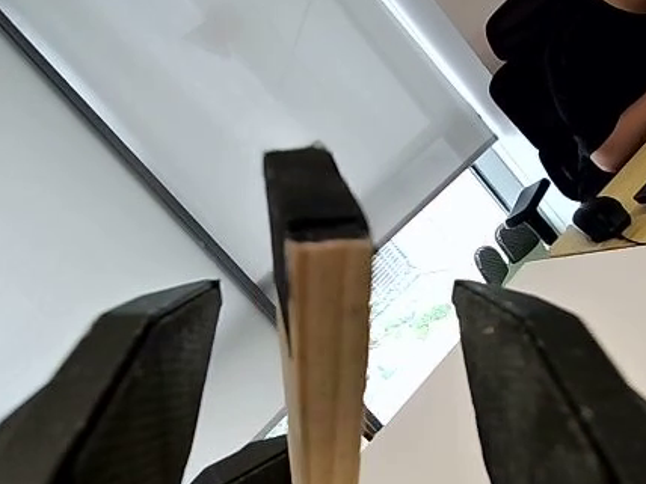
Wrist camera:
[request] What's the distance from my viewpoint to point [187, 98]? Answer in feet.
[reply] 5.2
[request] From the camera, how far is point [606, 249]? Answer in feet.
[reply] 1.9
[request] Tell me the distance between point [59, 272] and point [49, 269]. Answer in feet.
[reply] 0.1
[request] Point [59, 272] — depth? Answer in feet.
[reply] 4.5
